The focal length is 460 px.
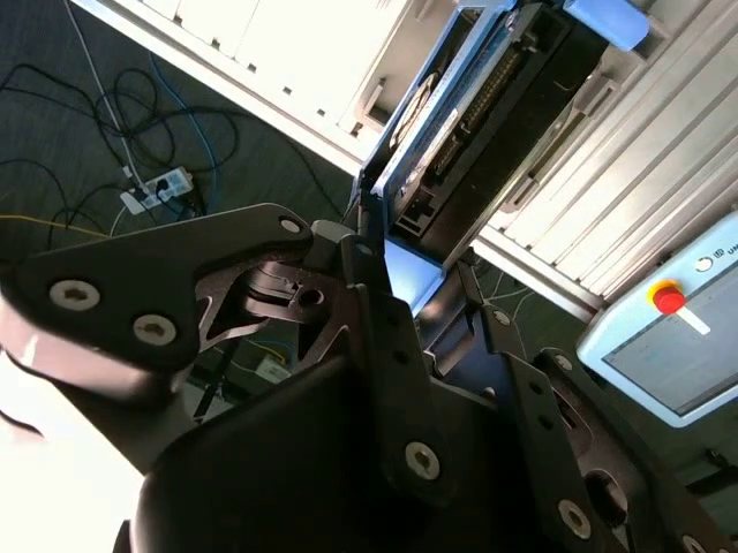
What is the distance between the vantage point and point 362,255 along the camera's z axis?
0.112 m

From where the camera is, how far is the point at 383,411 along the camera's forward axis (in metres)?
0.071

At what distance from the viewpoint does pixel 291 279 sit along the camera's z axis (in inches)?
4.18

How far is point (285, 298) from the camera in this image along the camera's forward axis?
109 millimetres

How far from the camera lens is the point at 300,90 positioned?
45.6 cm

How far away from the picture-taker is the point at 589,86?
16.76 inches

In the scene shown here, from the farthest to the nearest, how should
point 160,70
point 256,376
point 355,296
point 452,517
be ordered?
point 256,376 > point 160,70 > point 355,296 > point 452,517

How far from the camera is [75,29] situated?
1.177 meters

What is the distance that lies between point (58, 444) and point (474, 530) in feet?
0.202

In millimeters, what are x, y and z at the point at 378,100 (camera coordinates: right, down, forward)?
(11, -171, 449)

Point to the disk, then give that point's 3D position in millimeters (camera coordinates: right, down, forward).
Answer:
(461, 128), at (26, -41, 127)

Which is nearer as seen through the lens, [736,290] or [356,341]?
[356,341]

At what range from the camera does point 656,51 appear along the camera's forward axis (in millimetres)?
383

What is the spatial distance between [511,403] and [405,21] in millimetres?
414

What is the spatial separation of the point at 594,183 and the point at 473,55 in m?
0.411

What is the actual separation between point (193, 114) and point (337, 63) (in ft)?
3.214

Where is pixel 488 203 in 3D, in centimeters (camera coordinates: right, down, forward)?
(3.4, -2.0, 12.9)

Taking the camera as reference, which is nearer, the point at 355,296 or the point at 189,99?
the point at 355,296

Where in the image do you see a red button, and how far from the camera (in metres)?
(669, 297), 0.488 metres
